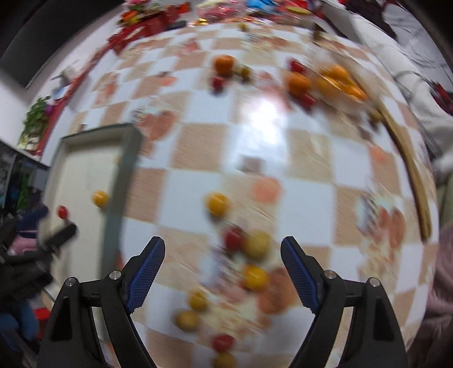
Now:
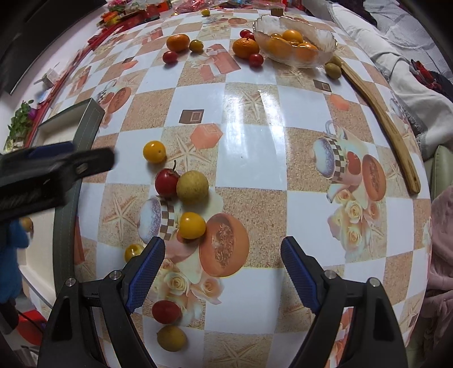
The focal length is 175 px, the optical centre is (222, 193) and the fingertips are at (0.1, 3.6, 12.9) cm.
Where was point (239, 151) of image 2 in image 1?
[296, 208]
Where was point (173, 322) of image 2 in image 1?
[226, 349]
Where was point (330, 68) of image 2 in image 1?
[372, 113]
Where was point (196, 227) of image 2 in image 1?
[260, 280]
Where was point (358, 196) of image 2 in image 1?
[382, 247]
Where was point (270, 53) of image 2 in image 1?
[320, 93]
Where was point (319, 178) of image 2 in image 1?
[355, 232]
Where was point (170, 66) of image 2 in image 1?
[217, 94]
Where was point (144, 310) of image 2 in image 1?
[198, 340]
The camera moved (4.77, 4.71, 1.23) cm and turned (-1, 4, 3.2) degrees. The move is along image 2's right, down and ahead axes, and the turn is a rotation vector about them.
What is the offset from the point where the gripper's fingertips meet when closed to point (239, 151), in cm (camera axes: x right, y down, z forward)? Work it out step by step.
In image 1: (296, 208)
Lens distortion: small
With the camera's turn undone = (296, 208) rotated by (1, -4, -3.2) degrees = (283, 201)
Disparity in y = 201 - 151 = 50 px
Pixels from centre = 201 - 193 = 8 px
Depth = (focal length · move down - pixels from centre · move ahead) / disparity = (175 · 4.71 - 8 · 1.23) / 50 = (824.25 - 9.84) / 50 = 814.41 / 50 = 16.3 cm
Right of the camera = (x - centre x) · depth / focal length = (239 - 222) · 16.3 / 175 = 1.6 cm
Down from the camera = (y - centre y) · depth / focal length = (151 - 193) · 16.3 / 175 = -3.9 cm
Offset = (right, down, depth) - fingertips = (1.6, -3.9, 16.3) - (0.1, 3.6, 12.9) = (1.5, -7.5, 3.4) cm
Between the fingers? no
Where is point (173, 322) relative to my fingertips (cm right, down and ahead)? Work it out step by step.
In image 1: (226, 349)
Lens distortion: too large to triangulate
Depth by eye ≈ 11.5 cm
Right of the camera ≈ -4.2 cm
Down from the camera ≈ 11.0 cm
Offset = (right, down, depth) - fingertips = (-4.2, 11.0, 11.5) - (0.1, 3.6, 12.9) = (-4.3, 7.4, -1.4) cm
Between the fingers? no
